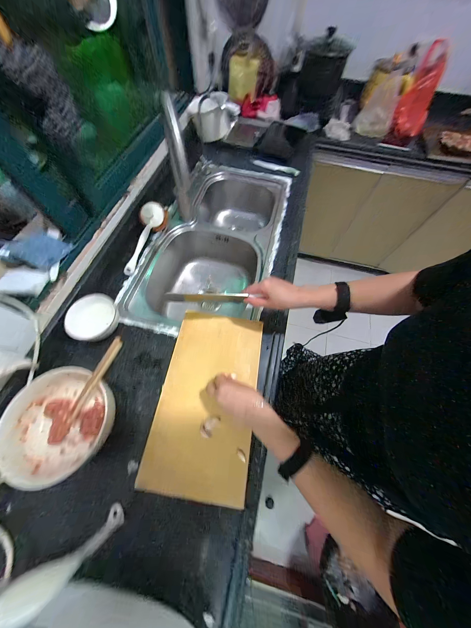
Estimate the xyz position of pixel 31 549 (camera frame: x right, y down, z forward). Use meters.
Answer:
(-0.338, 0.390, 0.331)

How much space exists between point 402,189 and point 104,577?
64.71 inches

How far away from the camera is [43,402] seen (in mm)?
417

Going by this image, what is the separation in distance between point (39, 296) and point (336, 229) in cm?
146.9

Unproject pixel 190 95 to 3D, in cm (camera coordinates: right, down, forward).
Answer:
(-18.5, -90.2, 82.6)

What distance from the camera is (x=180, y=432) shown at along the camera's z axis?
40.8 cm

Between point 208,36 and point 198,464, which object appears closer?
point 198,464

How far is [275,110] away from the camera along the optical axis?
3.027ft

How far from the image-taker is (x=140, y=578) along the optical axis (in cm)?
32.3

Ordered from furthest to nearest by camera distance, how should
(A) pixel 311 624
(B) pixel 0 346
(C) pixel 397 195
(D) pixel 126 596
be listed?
(C) pixel 397 195 > (A) pixel 311 624 > (B) pixel 0 346 > (D) pixel 126 596

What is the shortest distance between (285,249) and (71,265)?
1.943ft

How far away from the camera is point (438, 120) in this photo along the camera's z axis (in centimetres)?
99.9

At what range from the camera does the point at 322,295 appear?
39.8 cm

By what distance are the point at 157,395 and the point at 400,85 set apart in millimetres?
1458

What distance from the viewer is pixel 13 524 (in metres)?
0.348

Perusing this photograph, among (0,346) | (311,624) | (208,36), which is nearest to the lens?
(0,346)

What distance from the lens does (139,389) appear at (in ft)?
1.520

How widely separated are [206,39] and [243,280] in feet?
3.214

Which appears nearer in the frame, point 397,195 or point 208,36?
point 208,36

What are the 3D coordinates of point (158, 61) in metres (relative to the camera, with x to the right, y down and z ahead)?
(-0.260, -0.847, 0.672)

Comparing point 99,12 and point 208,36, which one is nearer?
point 99,12

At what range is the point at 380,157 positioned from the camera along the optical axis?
0.914 m

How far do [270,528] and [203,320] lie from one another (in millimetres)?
1120
